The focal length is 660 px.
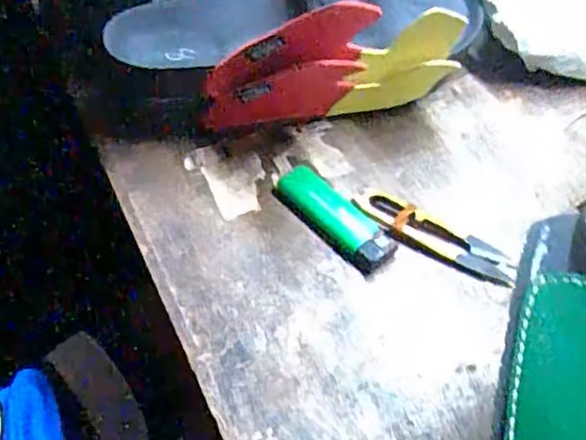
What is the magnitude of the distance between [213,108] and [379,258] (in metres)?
0.14

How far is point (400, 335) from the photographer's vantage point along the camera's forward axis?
344mm

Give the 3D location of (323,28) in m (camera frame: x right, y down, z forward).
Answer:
(0.016, -0.102, 0.352)

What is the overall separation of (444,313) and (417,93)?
15.5 cm

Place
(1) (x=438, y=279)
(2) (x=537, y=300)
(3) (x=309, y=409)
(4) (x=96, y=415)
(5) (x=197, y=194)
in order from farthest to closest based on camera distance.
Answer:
(4) (x=96, y=415)
(5) (x=197, y=194)
(1) (x=438, y=279)
(3) (x=309, y=409)
(2) (x=537, y=300)

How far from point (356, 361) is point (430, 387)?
39mm

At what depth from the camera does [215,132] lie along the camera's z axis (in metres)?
0.42

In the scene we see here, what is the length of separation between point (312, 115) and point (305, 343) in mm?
156

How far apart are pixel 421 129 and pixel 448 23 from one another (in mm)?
74

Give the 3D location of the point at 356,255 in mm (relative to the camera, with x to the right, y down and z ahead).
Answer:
(36, 20, 368)

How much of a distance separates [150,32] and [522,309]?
299 millimetres

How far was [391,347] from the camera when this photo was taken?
34.0 cm

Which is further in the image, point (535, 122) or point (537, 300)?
point (535, 122)

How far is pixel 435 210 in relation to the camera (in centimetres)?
39.6

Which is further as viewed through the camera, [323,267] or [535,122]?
[535,122]

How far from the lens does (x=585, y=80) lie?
0.45 metres

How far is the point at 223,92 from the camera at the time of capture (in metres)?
0.40

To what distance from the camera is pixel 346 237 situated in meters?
0.38

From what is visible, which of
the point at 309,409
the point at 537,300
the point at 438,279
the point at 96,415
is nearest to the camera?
the point at 537,300

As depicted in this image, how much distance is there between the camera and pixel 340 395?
12.74 inches

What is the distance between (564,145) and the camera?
16.72 inches

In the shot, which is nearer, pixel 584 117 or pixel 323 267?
pixel 323 267

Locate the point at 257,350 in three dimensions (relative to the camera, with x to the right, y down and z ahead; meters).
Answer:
(-0.018, 0.066, 0.338)
